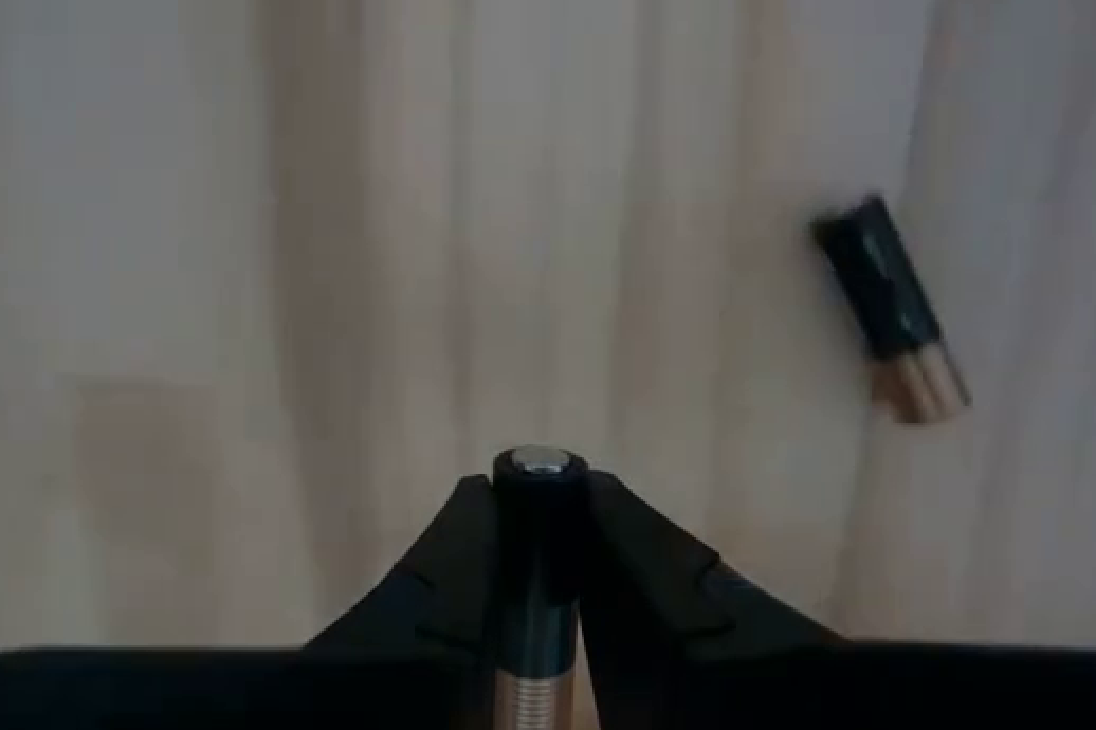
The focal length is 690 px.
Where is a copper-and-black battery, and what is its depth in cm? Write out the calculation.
Pixel: (921, 388)
Edges: (844, 212), (934, 422)
Apparent span = sqrt((934 - 844)^2 + (422 - 212)^2) = 228 px
Real span ≈ 4.8 cm
Depth = focal length * real span / apparent span = 690 * 4.8 / 228 = 14.5 cm
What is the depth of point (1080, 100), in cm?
13.4
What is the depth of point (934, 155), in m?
0.141
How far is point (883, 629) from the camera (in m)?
0.164
